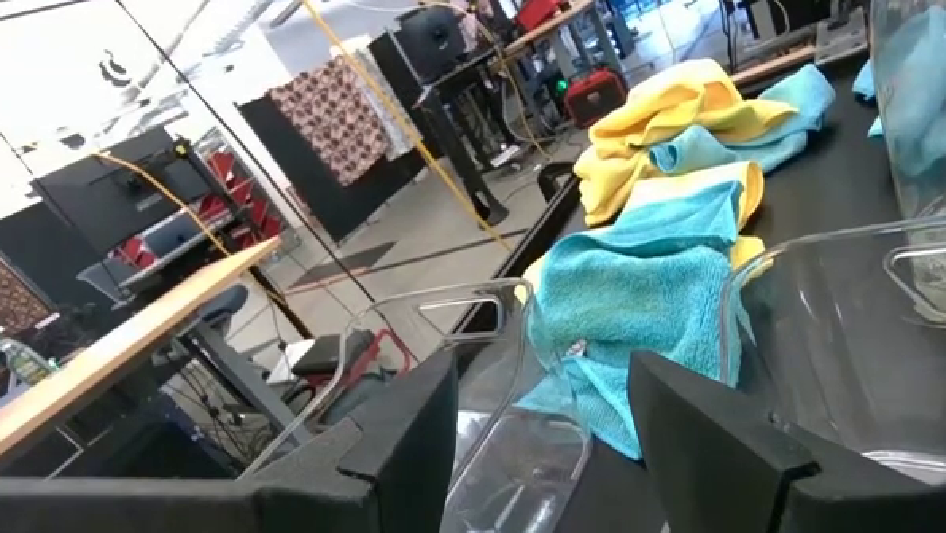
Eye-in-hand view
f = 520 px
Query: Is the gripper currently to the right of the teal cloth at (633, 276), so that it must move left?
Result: no
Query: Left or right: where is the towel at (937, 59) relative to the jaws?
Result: right
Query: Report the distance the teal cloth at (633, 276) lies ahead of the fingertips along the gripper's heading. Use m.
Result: ~0.224 m
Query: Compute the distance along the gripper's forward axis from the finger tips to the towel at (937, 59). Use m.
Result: ~0.114 m
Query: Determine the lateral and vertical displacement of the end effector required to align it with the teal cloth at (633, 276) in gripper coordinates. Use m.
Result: 0.077 m to the right / 0.051 m down
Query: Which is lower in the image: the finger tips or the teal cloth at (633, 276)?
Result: the finger tips
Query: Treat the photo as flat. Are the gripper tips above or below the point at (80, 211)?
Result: below
